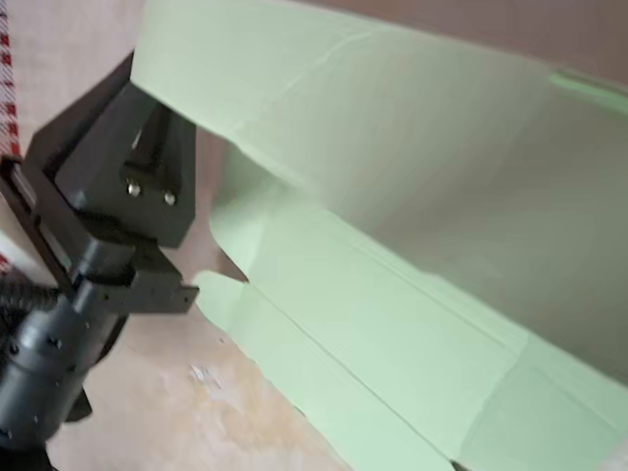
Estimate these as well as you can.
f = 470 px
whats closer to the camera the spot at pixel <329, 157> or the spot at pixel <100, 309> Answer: spot at pixel <329, 157>
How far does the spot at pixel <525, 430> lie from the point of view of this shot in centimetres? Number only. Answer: 19.5
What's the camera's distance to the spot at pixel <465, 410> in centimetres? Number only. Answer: 21.0
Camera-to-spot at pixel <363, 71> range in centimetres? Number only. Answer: 11.5
